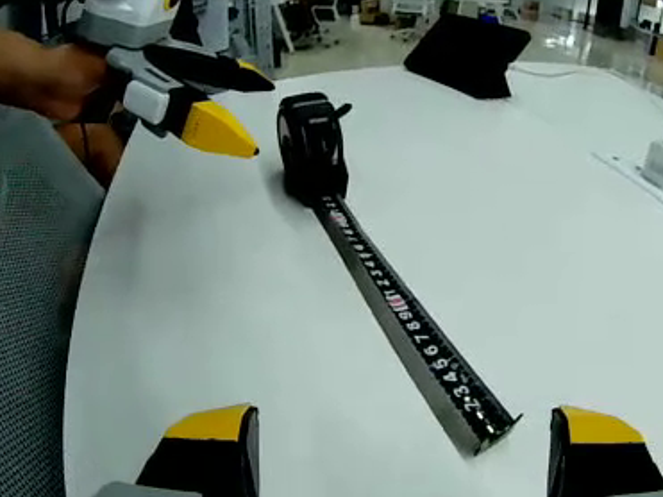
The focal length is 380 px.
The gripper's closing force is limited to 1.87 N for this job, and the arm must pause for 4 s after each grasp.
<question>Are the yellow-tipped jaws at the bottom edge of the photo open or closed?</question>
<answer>Open, with jaws apart.</answer>
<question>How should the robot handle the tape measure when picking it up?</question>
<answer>Grip it firmly by its case rather than by the thin blade, which could bend or snap back.</answer>
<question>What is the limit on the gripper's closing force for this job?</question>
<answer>The gripper's closing force is limited to 1.87 N.</answer>
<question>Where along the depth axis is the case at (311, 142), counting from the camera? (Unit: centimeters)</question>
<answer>30.1</answer>
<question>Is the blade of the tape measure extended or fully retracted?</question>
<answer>Partly extended.</answer>
